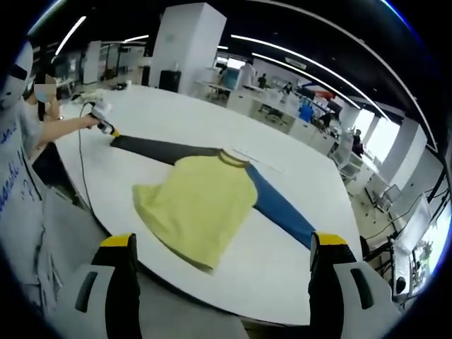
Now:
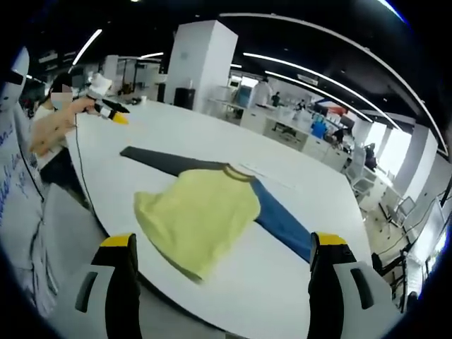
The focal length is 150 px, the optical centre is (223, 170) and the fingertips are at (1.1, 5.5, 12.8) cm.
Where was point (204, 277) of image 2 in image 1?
[213, 266]
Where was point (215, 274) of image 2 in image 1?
[222, 263]
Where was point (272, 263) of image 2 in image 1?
[273, 247]
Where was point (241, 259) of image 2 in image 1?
[244, 246]
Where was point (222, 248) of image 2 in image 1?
[225, 236]
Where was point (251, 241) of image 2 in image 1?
[252, 227]
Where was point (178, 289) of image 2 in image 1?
[187, 279]
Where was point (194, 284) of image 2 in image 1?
[203, 274]
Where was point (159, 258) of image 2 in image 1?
[164, 250]
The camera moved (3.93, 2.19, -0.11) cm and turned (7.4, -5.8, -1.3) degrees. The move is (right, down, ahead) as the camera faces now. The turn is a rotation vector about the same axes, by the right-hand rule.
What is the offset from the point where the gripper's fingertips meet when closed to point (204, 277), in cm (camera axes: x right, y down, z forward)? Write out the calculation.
Match in image 1: (213, 266)
Lens distortion: too large to triangulate
Depth by eye ≈ 24.8 cm
Right of the camera ≈ -3.9 cm
Down from the camera ≈ 22.0 cm
Offset = (right, down, depth) - fingertips = (-3.9, 22.0, 24.8) - (1.1, 5.5, 12.8) = (-5.0, 16.5, 12.0) cm
Would the fingertips close on that exact spot? no
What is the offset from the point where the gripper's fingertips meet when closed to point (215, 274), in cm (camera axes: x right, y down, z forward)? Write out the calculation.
Match in image 1: (222, 263)
Lens distortion: too large to triangulate
Depth by eye ≈ 26.0 cm
Right of the camera ≈ -1.7 cm
Down from the camera ≈ 22.0 cm
Offset = (right, down, depth) - fingertips = (-1.7, 22.0, 26.0) - (1.1, 5.5, 12.8) = (-2.8, 16.5, 13.2) cm
Would the fingertips close on that exact spot? no
